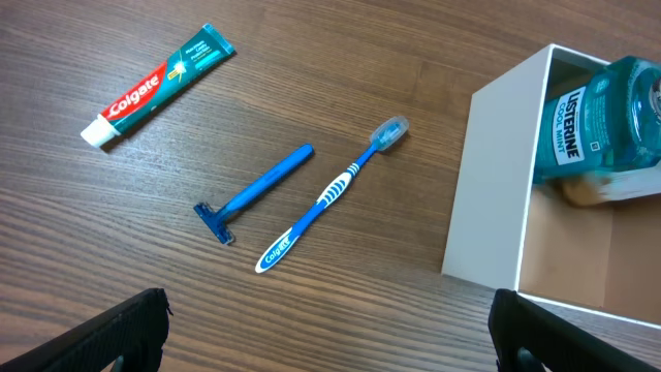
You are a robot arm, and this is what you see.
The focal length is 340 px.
Query: Would nudging the teal mouthwash bottle located at (600, 129) leftward in the camera's view give it more room from the teal toothpaste tube?
Result: no
Query: Which way should I slide the picture under the crop box to centre the teal toothpaste tube, left or right?
Result: right
Query: After mirroring the image left-to-right, which would appear higher, the teal mouthwash bottle located at (600, 129) or the teal toothpaste tube?
Result: the teal toothpaste tube
Query: If the teal mouthwash bottle located at (600, 129) were pushed directly away from the centre of the photo, which way would it move in the image, left or right?
Result: right
